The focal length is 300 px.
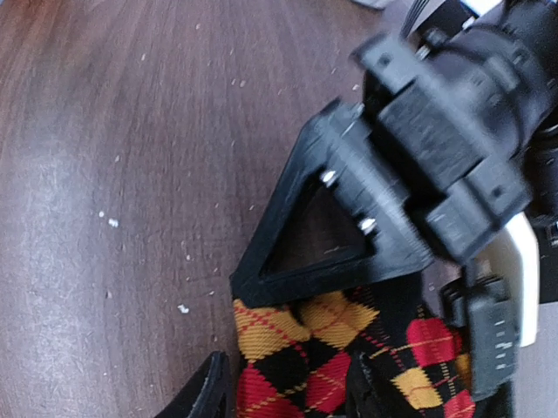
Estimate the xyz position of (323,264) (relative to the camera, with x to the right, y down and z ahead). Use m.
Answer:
(0.016, 0.022, 0.113)

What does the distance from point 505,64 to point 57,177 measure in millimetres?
197

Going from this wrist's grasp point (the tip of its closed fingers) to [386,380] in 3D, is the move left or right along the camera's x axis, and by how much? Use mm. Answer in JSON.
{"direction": "right", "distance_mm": 27}

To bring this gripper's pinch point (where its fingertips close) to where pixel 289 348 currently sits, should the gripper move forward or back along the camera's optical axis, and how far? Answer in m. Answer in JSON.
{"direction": "forward", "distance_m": 0.023}

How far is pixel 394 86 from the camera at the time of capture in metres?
0.068

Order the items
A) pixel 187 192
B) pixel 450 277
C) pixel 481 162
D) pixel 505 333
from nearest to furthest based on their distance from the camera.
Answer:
pixel 481 162
pixel 505 333
pixel 187 192
pixel 450 277

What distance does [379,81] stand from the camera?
2.76 inches

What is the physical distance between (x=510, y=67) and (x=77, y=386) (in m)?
0.216

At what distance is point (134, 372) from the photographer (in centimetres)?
10.3

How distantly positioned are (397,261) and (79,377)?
13.8 cm

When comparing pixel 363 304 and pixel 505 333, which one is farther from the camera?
pixel 363 304

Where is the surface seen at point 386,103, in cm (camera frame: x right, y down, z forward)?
(2.9, -2.9, 7.7)

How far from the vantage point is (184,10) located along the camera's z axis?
17.3 centimetres

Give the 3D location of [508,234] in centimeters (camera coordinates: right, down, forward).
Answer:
(8.0, 1.0, 8.3)

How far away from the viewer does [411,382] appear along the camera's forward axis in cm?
14.5

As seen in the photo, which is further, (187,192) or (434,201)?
(187,192)

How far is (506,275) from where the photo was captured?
0.303 ft

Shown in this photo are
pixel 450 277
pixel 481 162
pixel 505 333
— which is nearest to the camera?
pixel 481 162

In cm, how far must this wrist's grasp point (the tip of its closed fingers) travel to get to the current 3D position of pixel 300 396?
3.3

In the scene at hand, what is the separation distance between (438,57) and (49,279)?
7.29 inches

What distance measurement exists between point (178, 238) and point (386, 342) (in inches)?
4.86

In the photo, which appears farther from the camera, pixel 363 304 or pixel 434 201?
pixel 363 304

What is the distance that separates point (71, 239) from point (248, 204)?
0.089 meters

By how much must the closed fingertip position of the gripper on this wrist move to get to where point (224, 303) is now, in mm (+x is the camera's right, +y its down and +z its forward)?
(-29, -10, 37)

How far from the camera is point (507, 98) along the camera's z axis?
0.260 feet

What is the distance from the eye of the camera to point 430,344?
158 mm

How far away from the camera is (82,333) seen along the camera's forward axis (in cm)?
9.9
